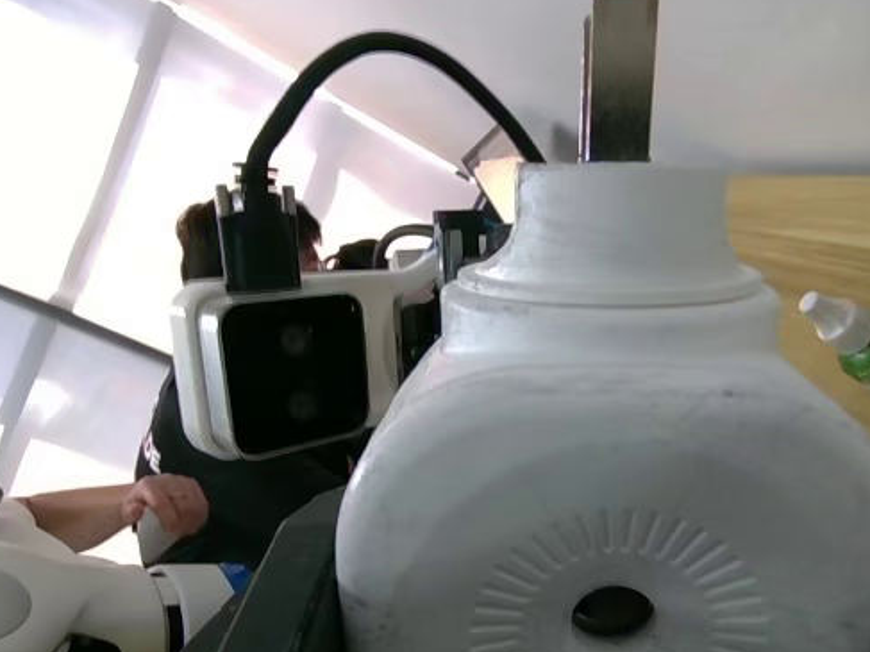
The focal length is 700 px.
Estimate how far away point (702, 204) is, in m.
0.067
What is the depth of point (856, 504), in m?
0.065
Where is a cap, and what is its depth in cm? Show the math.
Pixel: (847, 327)
Endpoints: (829, 342), (844, 299)
Span in the image = √((844 - 829)² + (342 - 299)²) = 46 px
Real span ≈ 2.6 cm
Depth = focal length × real span / span in the image = 700 × 2.6 / 46 = 39.6 cm
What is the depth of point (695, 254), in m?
0.067
